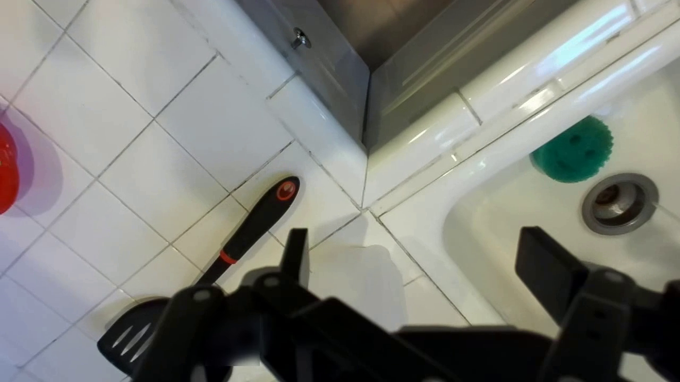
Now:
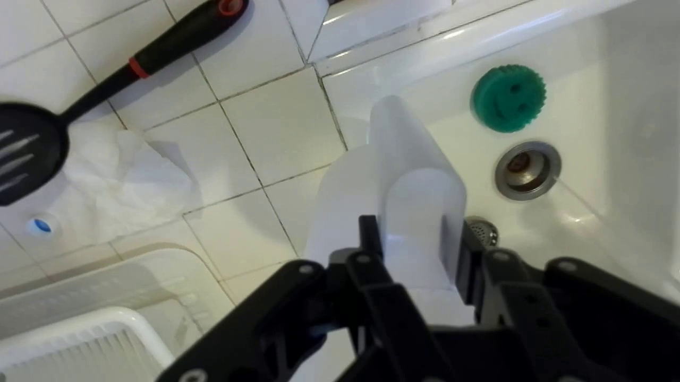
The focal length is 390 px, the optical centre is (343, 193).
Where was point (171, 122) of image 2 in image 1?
hidden
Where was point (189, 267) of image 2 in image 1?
out of view
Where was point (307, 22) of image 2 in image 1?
[352, 179]
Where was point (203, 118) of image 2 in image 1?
hidden
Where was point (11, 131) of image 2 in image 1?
[149, 324]
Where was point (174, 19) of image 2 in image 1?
[247, 210]
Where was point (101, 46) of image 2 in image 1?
[196, 243]
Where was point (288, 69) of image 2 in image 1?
[347, 218]
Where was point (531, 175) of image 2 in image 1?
[625, 204]
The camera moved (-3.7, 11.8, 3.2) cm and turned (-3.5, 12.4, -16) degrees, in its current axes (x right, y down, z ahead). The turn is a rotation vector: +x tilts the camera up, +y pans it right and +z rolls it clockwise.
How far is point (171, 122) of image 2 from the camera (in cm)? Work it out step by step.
In image 1: hidden, so can't triangulate
Depth by eye ~ 43.2 cm
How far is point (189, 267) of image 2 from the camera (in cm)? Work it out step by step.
In image 1: out of view, so can't triangulate
Depth by eye ~ 51.9 cm
